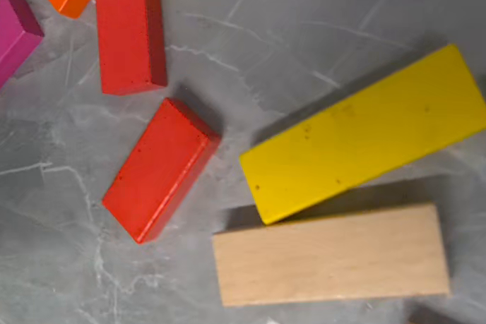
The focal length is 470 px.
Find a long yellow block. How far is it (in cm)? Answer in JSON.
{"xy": [423, 107], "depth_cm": 16.9}
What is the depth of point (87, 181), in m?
0.26
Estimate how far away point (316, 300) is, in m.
0.19
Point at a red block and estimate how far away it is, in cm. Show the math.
Location: (178, 142)
Endpoints: (123, 226), (195, 115)
Size in the image = √((195 - 123)² + (226 - 115)²) = 132 px
Physical size ≈ 6.1 cm
Distance = focal length · physical size / size in the image = 470 · 6.1 / 132 = 21.7 cm
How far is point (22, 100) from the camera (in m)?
0.28
